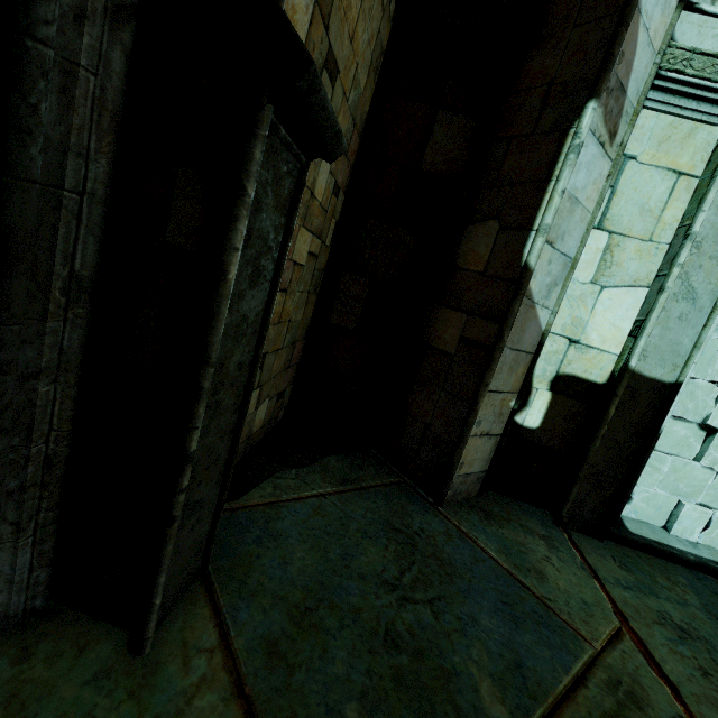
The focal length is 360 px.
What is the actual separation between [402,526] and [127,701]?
7.51 ft

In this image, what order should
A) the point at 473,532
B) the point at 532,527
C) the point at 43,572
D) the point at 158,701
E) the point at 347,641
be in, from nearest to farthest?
1. the point at 158,701
2. the point at 43,572
3. the point at 347,641
4. the point at 473,532
5. the point at 532,527

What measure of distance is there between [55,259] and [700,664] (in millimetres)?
4931

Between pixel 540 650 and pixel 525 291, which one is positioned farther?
pixel 525 291

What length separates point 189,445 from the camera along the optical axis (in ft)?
5.03

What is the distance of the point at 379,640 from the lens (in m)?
2.21

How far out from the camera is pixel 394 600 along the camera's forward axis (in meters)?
2.52

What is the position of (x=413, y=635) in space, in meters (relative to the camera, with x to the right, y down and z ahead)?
(0.35, 1.77, 2.30)

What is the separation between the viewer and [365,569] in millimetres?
2723

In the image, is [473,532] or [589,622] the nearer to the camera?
[589,622]

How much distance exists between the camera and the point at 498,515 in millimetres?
4105

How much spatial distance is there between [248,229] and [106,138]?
582 millimetres

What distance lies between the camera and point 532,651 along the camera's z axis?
246cm

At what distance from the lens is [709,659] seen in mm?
2896

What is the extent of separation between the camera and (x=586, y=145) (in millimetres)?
3285

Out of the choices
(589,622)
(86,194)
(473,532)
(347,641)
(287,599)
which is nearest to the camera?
(86,194)

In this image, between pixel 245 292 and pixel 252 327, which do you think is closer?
pixel 245 292

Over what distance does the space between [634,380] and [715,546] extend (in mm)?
2920

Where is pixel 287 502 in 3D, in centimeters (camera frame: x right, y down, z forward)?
(-64, 128, 321)

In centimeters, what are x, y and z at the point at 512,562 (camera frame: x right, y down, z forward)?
(142, 189, 334)

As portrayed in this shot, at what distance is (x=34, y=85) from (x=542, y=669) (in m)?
3.84

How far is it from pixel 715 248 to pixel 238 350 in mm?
4705

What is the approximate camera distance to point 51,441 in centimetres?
157
